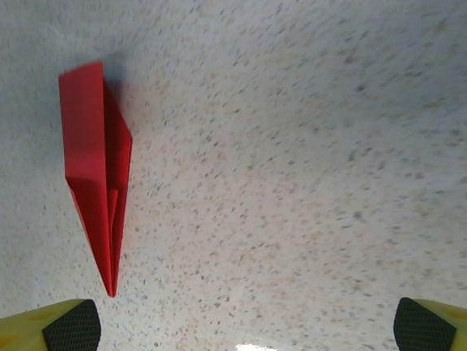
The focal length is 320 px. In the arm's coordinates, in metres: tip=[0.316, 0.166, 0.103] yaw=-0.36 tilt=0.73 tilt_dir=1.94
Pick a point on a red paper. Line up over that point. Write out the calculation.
Red paper: at (96, 133)
Where the gripper would land: (335, 269)
Offset right in the image: about -0.182 m
Offset up in the image: about 0.097 m
Image right, in the arm's axes = (cos(yaw), sin(yaw)) = (cos(-0.36), sin(-0.36)) = (0.936, -0.352)
Image up, in the arm's axes = (-sin(yaw), cos(yaw)) = (0.352, 0.936)
Move = offset right * image right + offset up * image up = -0.182 * (0.936, -0.352) + 0.097 * (0.352, 0.936) = (-0.136, 0.155) m
New position = tip + move = (0.316, 0.166) + (-0.136, 0.155) = (0.180, 0.321) m
Length of the move = sqrt((-0.136)^2 + 0.155^2) = 0.206 m
Lined up to begin with (within 0.02 m)? 0.206 >= 0.02, so no
